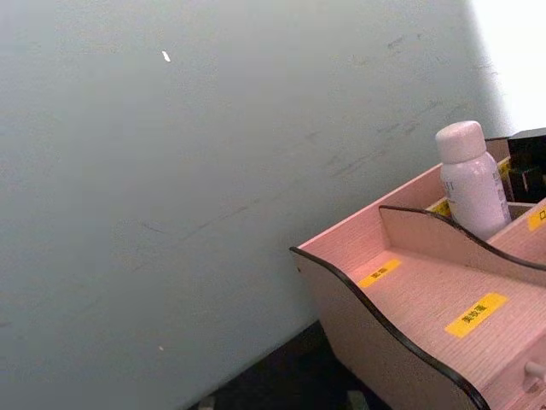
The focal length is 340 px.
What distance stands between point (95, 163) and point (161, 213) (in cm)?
7.9

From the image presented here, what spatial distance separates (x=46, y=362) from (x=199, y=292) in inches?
6.47

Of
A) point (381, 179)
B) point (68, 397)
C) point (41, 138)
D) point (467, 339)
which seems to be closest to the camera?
point (467, 339)

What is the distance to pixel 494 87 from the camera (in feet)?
1.601

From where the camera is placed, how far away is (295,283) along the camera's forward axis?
1.399ft

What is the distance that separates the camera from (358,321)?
269mm

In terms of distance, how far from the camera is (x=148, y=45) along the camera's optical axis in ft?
1.067

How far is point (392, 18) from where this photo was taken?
41.2cm

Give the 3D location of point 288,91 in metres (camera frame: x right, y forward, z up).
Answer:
(0.016, 0.382, 0.123)

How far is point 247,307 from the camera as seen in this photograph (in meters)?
0.409

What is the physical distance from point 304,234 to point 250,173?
0.339 ft

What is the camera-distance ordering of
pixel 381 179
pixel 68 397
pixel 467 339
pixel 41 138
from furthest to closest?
1. pixel 381 179
2. pixel 68 397
3. pixel 41 138
4. pixel 467 339

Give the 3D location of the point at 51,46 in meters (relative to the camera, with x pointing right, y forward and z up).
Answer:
(-0.200, 0.298, 0.137)

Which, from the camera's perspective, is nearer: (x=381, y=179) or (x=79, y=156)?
(x=79, y=156)

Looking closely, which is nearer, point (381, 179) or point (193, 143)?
point (193, 143)

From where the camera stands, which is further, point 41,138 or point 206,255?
point 206,255

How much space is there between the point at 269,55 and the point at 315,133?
102 millimetres

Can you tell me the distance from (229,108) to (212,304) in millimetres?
223

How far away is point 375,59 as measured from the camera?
414 millimetres

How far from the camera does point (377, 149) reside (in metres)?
0.436

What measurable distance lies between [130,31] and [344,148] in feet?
0.864

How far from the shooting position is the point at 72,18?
30.0 cm

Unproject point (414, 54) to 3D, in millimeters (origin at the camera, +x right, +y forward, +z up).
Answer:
(181, 432, 188)
